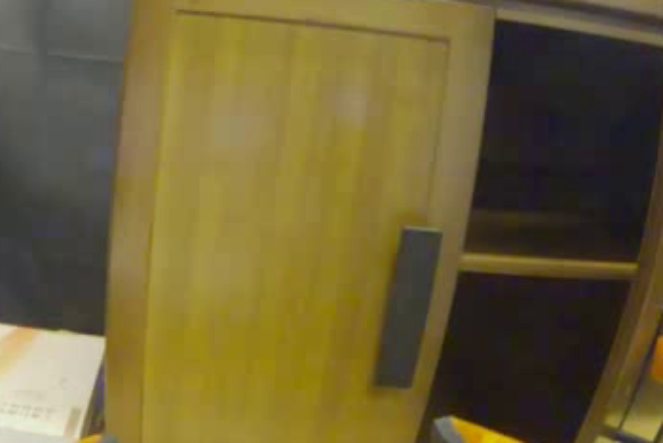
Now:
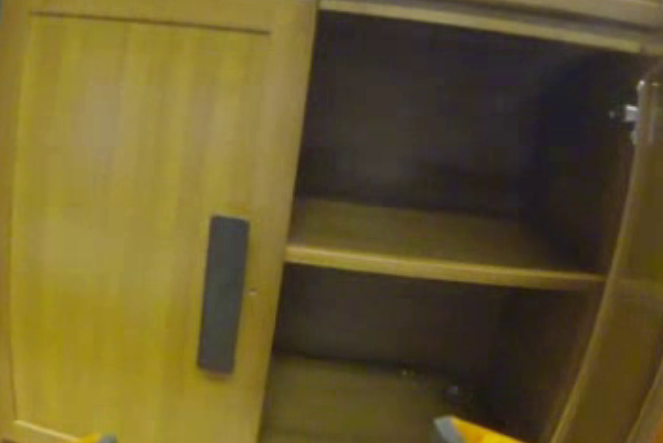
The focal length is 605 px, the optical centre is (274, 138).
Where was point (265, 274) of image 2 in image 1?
[442, 285]
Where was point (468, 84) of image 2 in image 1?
[556, 88]
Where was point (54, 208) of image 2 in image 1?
[207, 224]
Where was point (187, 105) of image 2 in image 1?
[363, 113]
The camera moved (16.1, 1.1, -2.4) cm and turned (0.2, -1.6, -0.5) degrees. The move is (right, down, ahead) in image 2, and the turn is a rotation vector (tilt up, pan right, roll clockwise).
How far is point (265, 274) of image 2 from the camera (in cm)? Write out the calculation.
Match in image 1: (442, 285)
Lens distortion: too large to triangulate
Depth by eye ~ 50.9 cm
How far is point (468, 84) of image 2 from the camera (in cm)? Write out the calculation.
Match in image 1: (556, 88)
Lens distortion: too large to triangulate
Depth by eye ~ 84.1 cm
